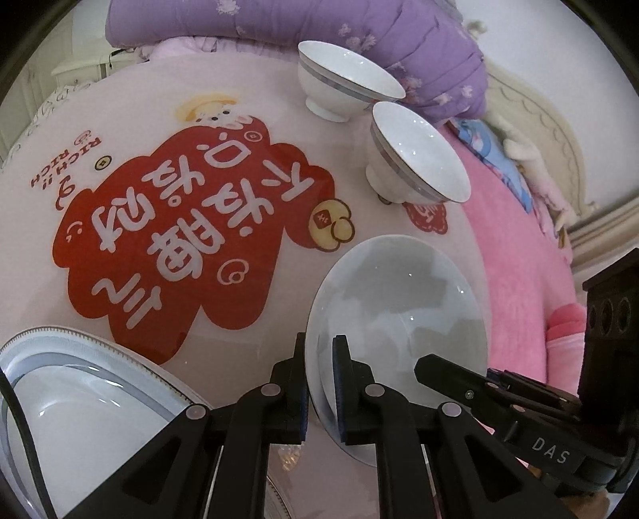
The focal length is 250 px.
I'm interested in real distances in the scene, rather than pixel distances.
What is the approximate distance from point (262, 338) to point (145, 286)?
0.083 metres

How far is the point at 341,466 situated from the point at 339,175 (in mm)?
246

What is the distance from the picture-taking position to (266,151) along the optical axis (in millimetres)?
207

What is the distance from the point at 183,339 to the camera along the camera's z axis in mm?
135

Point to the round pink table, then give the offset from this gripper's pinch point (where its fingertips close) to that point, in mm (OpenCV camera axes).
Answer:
[248,95], offset (-81, -238, 96)

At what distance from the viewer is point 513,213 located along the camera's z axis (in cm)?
75.9

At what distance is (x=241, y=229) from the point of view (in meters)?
0.174

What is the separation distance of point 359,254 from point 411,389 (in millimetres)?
99

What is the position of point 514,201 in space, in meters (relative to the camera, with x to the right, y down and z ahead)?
(0.835, -0.321, 0.825)

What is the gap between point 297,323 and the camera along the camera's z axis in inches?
6.54

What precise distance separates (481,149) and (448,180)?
2.594 ft

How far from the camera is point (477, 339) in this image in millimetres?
141

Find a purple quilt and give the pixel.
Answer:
(359, 28)

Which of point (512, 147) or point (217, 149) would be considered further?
point (512, 147)

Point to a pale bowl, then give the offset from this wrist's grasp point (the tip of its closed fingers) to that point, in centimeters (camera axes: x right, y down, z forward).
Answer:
(399, 315), offset (5.4, -0.8, 3.4)

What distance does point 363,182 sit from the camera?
23.9 cm

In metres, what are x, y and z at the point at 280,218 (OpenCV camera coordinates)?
(-0.030, -0.044, 0.189)

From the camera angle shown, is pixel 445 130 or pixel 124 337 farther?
pixel 445 130

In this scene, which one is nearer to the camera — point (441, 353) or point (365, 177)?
point (441, 353)

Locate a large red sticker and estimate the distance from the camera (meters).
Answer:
(179, 239), 0.153 meters

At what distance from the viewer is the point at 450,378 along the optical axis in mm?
131
